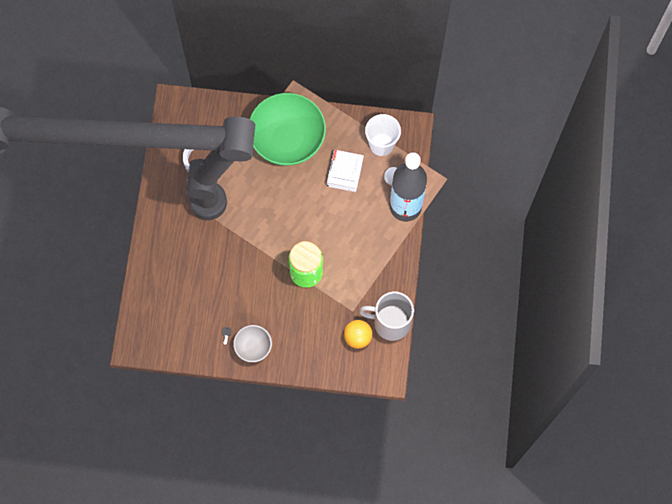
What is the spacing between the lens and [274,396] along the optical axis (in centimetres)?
380.8

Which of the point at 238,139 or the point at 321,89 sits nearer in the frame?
the point at 238,139

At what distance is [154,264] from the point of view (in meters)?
3.167

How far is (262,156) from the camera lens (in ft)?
10.435

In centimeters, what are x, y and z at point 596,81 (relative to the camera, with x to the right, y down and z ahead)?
(54.1, -35.5, 283.6)

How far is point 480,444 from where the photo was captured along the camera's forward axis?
12.365 feet

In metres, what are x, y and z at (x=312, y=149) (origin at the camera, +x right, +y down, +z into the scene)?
(-0.055, -0.243, 3.228)

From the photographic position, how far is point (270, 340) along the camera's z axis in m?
3.083

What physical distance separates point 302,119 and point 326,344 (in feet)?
1.810

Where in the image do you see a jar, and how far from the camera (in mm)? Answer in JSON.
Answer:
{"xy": [306, 264], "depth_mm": 3034}

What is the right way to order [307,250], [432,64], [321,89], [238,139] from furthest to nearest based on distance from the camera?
[321,89] → [432,64] → [307,250] → [238,139]

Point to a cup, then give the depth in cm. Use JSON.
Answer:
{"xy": [382, 133], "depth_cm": 325.9}

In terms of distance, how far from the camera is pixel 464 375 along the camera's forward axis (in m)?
3.828

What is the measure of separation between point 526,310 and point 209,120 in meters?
1.018

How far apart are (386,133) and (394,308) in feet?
1.409

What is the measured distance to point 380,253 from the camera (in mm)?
3176

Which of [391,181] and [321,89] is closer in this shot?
[391,181]

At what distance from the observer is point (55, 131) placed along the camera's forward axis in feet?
9.332

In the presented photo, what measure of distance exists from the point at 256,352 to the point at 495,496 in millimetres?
980
